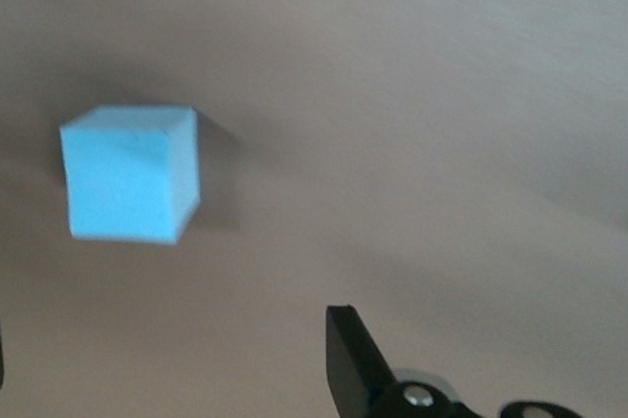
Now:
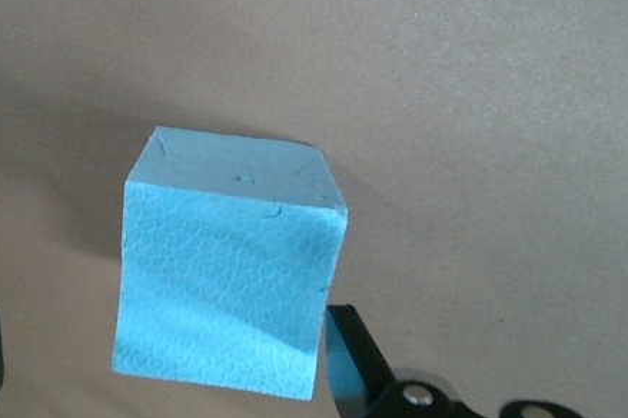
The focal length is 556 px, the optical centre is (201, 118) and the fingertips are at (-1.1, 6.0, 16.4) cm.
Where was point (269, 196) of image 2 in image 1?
[134, 131]
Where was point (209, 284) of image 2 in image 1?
[111, 181]
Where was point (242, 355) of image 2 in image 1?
[134, 218]
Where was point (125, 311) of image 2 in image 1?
[73, 202]
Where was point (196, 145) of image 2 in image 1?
[115, 112]
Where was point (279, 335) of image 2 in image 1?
[151, 205]
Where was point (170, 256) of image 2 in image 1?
[90, 169]
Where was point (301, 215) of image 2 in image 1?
[148, 139]
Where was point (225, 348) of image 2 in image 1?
[125, 215]
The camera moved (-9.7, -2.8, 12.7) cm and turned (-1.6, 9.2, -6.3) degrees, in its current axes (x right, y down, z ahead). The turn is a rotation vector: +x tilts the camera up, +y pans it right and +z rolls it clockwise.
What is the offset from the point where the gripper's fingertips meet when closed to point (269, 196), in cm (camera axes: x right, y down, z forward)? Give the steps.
In image 1: (134, 131)
Lens distortion: small
With the camera's turn undone = (134, 131) rotated by (1.6, -9.2, 6.3) degrees = (41, 103)
Disparity in x = 41 − 269 = -228 px
Pixels from centre = 41 − 201 = -160 px
Depth = (focal length × move right − pixels from centre × move ahead) / disparity = (556 × (-9.7) − (-160) × 12.7) / (-228) = (-5393.2 − (-2032)) / (-228) = -3361.2 / (-228) = 14.7 cm
Right of the camera = (x − centre x) × depth / focal length = (269 − 201) × 14.7 / 556 = 1.8 cm
Down from the camera = (y − centre y) × depth / focal length = (196 − 118) × 14.7 / 556 = 2.1 cm
From the fingertips = (right, down, depth) − fingertips = (1.8, 2.1, 14.7) − (-1.1, 6.0, 16.4) = (2.9, -3.9, -1.7) cm
Between the fingers? no
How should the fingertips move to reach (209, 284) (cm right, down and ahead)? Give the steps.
In image 1: (111, 181)
Lens distortion: small
With the camera's turn undone = (111, 181) rotated by (1.6, -9.2, 6.3) degrees = (11, 152)
Disparity in x = 11 − 209 = -198 px
Pixels from centre = 11 − 201 = -190 px
Depth = (focal length × move right − pixels from centre × move ahead) / disparity = (556 × (-9.7) − (-190) × 12.7) / (-198) = (-5393.2 − (-2413)) / (-198) = -2980.2 / (-198) = 15.1 cm
Right of the camera = (x − centre x) × depth / focal length = (209 − 201) × 15.1 / 556 = 0.2 cm
Down from the camera = (y − centre y) × depth / focal length = (284 − 118) × 15.1 / 556 = 4.5 cm
From the fingertips = (right, down, depth) − fingertips = (0.2, 4.5, 15.1) − (-1.1, 6.0, 16.4) = (1.3, -1.5, -1.3) cm
Between the fingers? maybe
